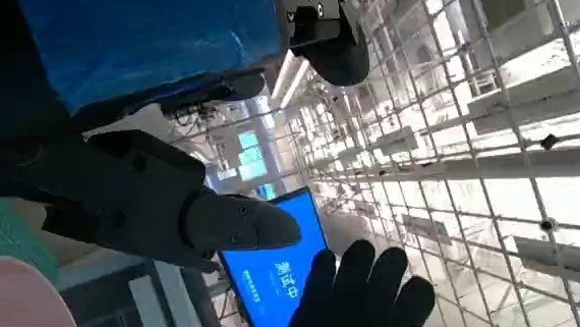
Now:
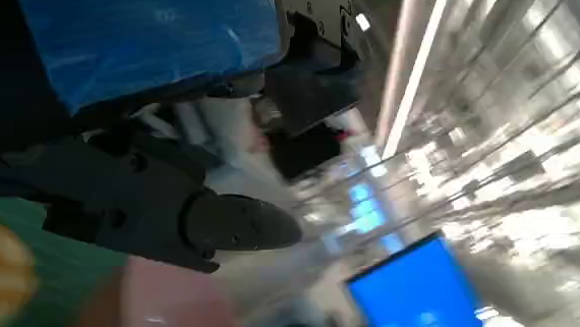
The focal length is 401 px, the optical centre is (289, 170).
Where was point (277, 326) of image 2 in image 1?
[129, 262]
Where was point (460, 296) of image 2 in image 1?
[318, 250]
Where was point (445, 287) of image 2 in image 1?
[306, 240]
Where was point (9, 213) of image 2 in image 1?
out of view
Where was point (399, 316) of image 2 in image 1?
[258, 263]
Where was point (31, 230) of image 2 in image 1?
out of view
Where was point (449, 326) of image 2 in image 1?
[303, 276]
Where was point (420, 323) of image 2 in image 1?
[277, 271]
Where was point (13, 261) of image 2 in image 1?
out of view
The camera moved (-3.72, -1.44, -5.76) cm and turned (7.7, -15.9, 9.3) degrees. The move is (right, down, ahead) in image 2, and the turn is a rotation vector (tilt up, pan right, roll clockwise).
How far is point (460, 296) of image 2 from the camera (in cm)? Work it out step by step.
Match in image 1: (318, 250)
Lens distortion: small
With the camera's turn undone = (318, 250) rotated by (-7.7, 15.9, -9.3) degrees = (457, 299)
Parallax in x = 457 − 460 = -3 px, too small to triangulate
Estimated depth ≈ 120.0 cm
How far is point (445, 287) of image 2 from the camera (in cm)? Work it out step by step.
Match in image 1: (306, 240)
Lens distortion: small
With the camera's turn undone = (306, 240) rotated by (-7.7, 15.9, -9.3) degrees = (441, 289)
Parallax in x = 441 − 445 = -4 px, too small to triangulate
Estimated depth ≈ 120.2 cm
